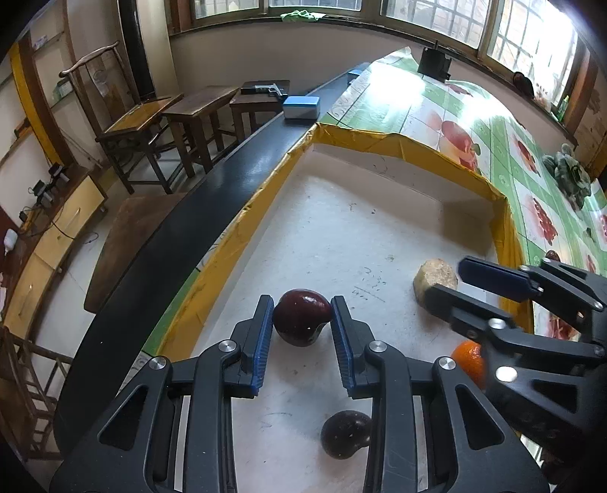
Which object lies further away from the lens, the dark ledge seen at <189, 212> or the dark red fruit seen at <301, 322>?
The dark ledge, by depth.
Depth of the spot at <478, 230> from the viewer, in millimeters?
Roughly 171 mm.
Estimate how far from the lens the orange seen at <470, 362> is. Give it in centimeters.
I'd estimate 9 cm.
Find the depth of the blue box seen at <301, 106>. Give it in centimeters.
I'd estimate 23 cm.
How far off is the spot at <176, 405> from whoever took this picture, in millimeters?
About 59 mm.
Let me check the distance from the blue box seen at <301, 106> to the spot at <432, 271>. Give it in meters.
I'd say 0.22 m.
